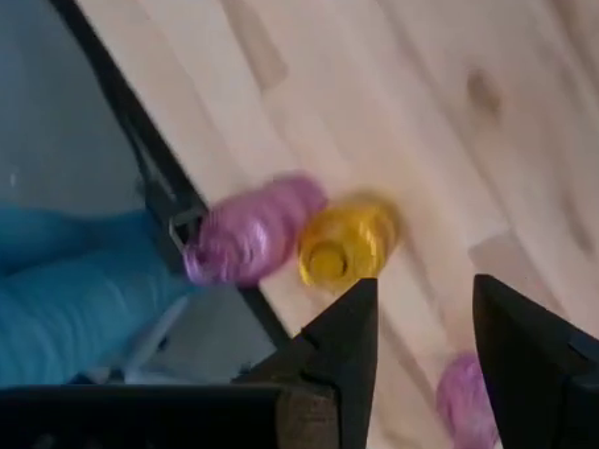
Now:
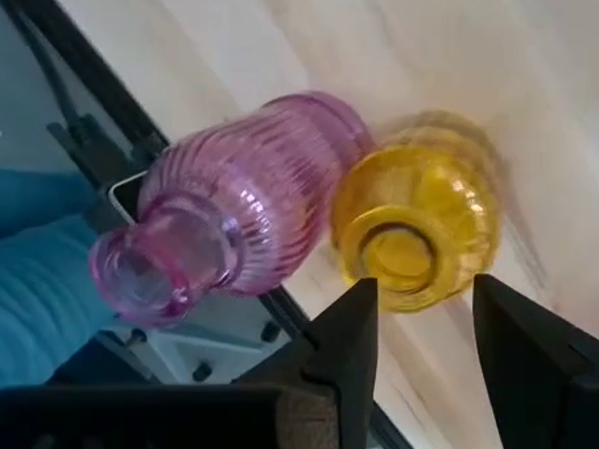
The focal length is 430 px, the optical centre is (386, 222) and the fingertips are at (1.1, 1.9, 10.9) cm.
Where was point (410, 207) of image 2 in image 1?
[340, 239]
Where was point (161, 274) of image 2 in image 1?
[210, 268]
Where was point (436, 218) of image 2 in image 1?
[351, 244]
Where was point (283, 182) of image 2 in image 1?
[276, 228]
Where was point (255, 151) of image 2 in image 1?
[263, 210]
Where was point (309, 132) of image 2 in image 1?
[294, 202]
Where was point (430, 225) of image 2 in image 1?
[346, 247]
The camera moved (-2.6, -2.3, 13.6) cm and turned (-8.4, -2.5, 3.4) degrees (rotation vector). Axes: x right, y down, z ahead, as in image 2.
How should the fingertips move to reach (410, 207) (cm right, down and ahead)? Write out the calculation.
In image 1: (340, 239)
Lens distortion: small
Without the rotation = (340, 239) rotated by (8.4, 2.5, -3.4) degrees = (358, 178)
Parallax in x = 358 − 410 = -52 px
Pixels from centre = 358 − 386 = -28 px
Depth = (focal length × move right − pixels from centre × move ahead) / parallax = (430 × (-2.6) − (-28) × 13.6) / (-52) = (-1118 − (-380.8)) / (-52) = -737.2 / (-52) = 14.2 cm
Right of the camera = (x − centre x) × depth / focal length = (410 − 386) × 14.2 / 430 = 0.8 cm
Down from the camera = (y − centre y) × depth / focal length = (207 − 222) × 14.2 / 430 = -0.5 cm
From the fingertips = (right, down, depth) − fingertips = (0.8, -0.5, 14.2) − (1.1, 1.9, 10.9) = (-0.3, -2.4, 3.3) cm
Between the fingers? no
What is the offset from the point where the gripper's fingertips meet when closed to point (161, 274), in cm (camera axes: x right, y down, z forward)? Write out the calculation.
In image 1: (210, 268)
Lens distortion: small
Without the rotation = (210, 268) rotated by (8.4, 2.5, -3.4) degrees = (234, 214)
Parallax in x = 234 − 161 = 73 px
Pixels from centre = 234 − 386 = -152 px
Depth = (focal length × move right − pixels from centre × move ahead) / parallax = (430 × (-2.6) − (-152) × 13.6) / 73 = (-1118 − (-2067.2)) / 73 = 949.2 / 73 = 13.0 cm
Right of the camera = (x − centre x) × depth / focal length = (161 − 386) × 13.0 / 430 = -6.8 cm
Down from the camera = (y − centre y) × depth / focal length = (274 − 222) × 13.0 / 430 = 1.6 cm
From the fingertips = (right, down, depth) − fingertips = (-6.8, 1.6, 13.0) − (1.1, 1.9, 10.9) = (-7.9, -0.3, 2.1) cm
Between the fingers? no
